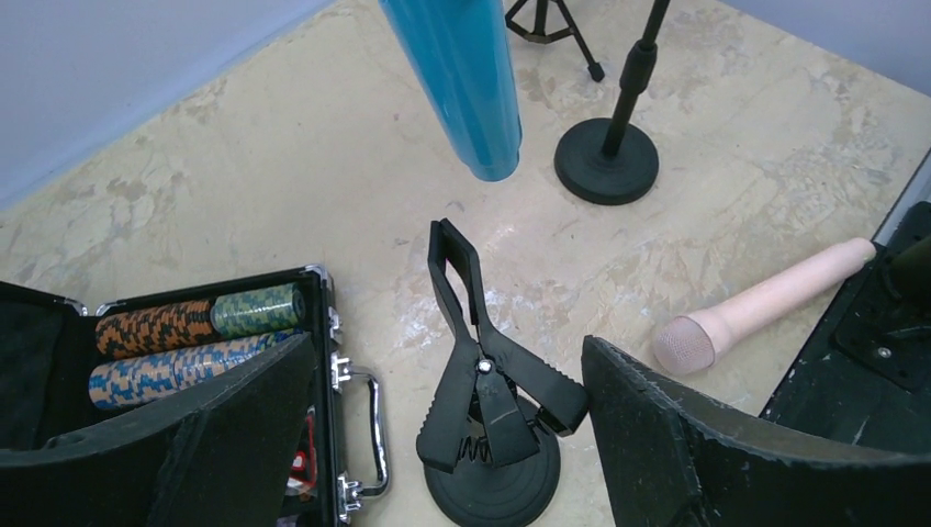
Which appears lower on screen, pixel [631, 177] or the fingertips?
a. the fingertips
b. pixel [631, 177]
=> a. the fingertips
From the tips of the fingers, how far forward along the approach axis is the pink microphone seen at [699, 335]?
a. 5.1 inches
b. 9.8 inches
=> a. 5.1 inches
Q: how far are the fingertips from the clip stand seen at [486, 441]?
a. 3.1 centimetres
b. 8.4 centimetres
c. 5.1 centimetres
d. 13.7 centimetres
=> a. 3.1 centimetres
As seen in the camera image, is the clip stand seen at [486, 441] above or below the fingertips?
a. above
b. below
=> b. below
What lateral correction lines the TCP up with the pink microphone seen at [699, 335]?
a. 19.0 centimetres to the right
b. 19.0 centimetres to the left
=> a. 19.0 centimetres to the right
